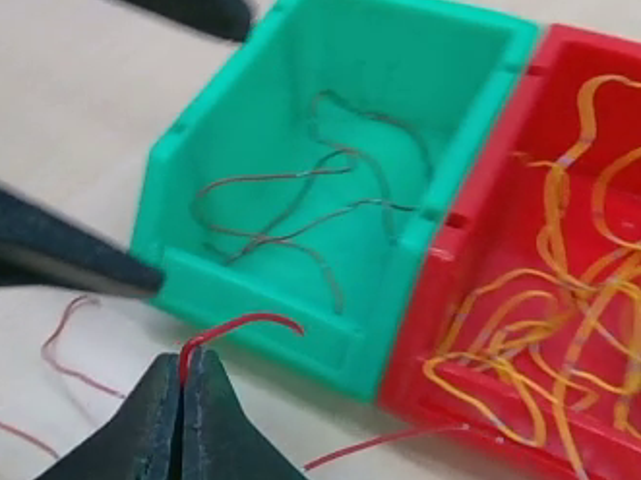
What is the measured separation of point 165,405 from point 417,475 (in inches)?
8.57

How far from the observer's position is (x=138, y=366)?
13.34 inches

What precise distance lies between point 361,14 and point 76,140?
17.4 cm

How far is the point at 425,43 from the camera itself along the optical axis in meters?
0.38

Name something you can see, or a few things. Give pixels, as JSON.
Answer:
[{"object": "red cable", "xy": [241, 320]}]

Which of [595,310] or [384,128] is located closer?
[595,310]

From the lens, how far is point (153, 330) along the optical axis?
0.35 m

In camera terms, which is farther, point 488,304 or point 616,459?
point 488,304

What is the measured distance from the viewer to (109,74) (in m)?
0.47

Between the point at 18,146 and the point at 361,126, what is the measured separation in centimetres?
19.7

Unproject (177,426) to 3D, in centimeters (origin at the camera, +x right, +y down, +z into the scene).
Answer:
(-2.0, 2.6, 10.3)

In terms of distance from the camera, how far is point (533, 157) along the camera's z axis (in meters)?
0.39

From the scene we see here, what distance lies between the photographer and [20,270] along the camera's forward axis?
0.511ft

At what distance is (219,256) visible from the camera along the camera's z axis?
0.37 metres

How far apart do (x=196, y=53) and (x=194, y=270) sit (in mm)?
204

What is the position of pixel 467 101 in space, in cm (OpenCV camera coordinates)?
(7.0, -6.7, 39.0)

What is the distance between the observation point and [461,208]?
29.0 centimetres

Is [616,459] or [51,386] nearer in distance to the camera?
[616,459]
